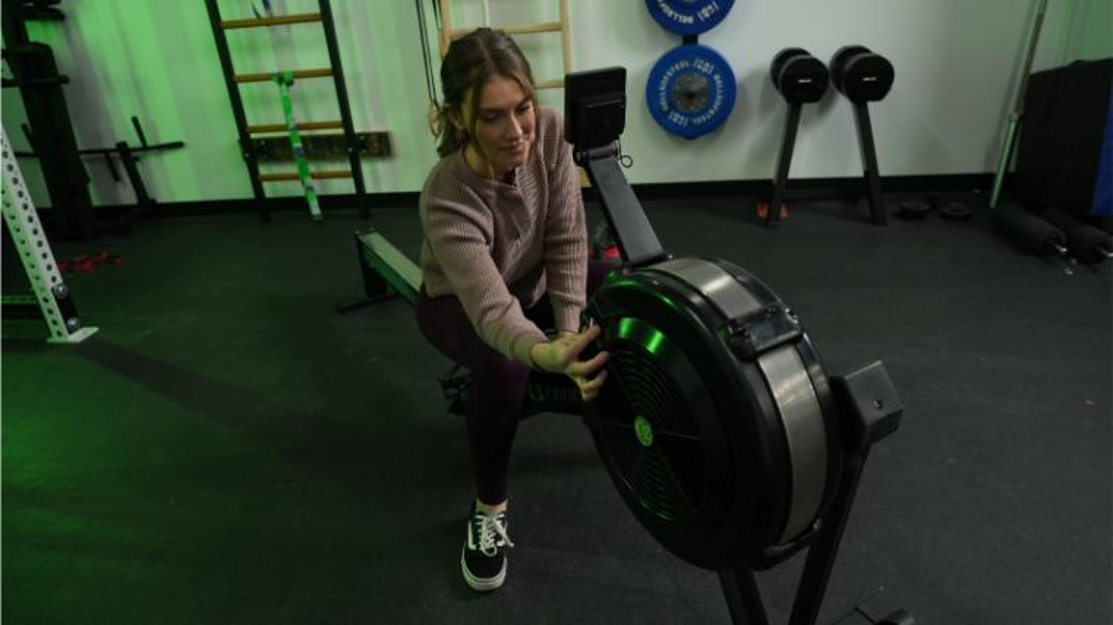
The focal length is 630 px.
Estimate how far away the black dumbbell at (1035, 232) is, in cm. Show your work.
Opposite edges: (993, 212), (1068, 252)
Real size ~ 35.1 cm
Apparent size = sqrt((1068 - 993)**2 + (252 - 212)**2) = 85 px
Distance = focal length * real size / apparent size = 630 * 35.1 / 85 = 260.2 cm
